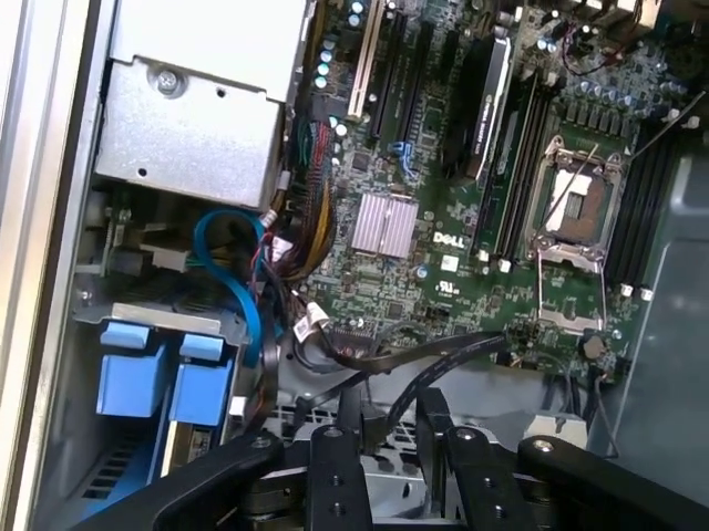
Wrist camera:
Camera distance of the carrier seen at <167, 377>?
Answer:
20.1 cm
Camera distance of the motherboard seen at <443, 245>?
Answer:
34.4 cm
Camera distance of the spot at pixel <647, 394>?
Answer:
37.0 cm
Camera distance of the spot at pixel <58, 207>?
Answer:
15.9 cm
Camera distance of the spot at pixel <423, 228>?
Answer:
34.0 cm
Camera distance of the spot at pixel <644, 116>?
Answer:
35.5 cm
